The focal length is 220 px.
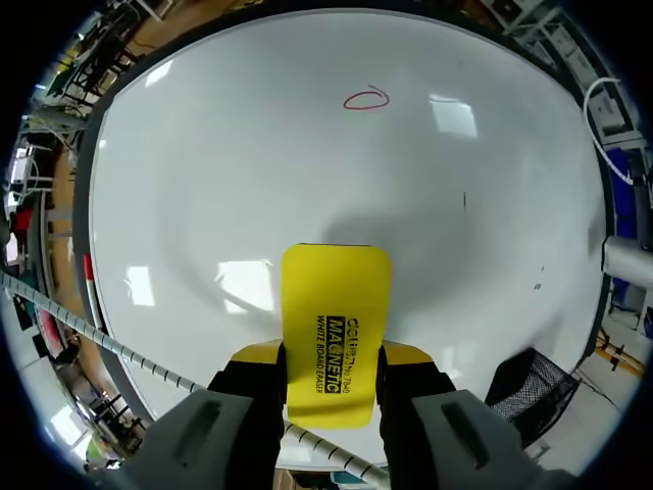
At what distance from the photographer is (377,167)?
14.5 cm

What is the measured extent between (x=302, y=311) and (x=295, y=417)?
0.061 metres

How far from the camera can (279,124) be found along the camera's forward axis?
0.143 m

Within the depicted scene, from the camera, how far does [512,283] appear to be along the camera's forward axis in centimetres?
15.2

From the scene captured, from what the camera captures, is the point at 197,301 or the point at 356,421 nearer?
the point at 356,421

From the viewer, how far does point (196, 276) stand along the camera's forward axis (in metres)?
0.155

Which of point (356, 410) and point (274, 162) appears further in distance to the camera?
point (274, 162)

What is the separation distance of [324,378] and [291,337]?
0.025 m

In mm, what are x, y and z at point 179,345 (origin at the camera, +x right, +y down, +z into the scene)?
(-156, 97, 162)

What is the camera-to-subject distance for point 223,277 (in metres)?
0.154

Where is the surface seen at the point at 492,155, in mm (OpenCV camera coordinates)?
(146, -86, 141)

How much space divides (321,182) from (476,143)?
143 mm

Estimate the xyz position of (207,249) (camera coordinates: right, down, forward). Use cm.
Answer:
(-10.0, 0.0, 15.3)

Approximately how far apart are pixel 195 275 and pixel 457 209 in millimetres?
221

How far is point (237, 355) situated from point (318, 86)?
191 millimetres

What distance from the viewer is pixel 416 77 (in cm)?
13.5

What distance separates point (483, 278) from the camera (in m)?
0.152

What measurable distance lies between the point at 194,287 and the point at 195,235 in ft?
0.147

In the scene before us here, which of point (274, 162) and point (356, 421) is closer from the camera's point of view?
point (356, 421)

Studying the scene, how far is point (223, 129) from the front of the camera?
0.469 feet

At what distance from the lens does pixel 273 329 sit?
0.158m
